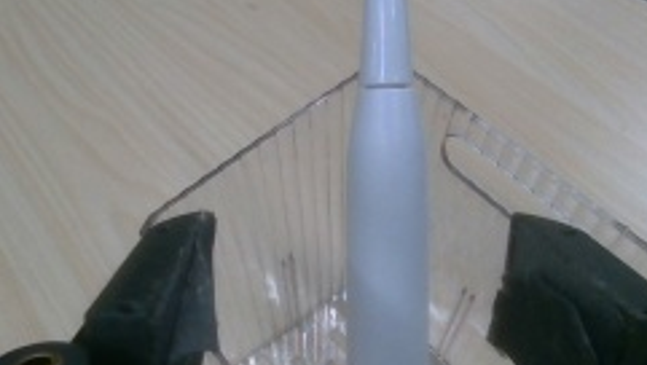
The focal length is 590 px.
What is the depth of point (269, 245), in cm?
19.8
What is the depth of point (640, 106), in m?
0.325
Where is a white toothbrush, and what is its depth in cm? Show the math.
Position in the image: (385, 256)
Edges: (347, 214), (428, 214)
Span in the image = 428 − 347 = 81 px
True span ≈ 2.2 cm
Depth = focal length × true span ÷ span in the image = 590 × 2.2 ÷ 81 = 16.0 cm
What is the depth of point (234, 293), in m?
0.203
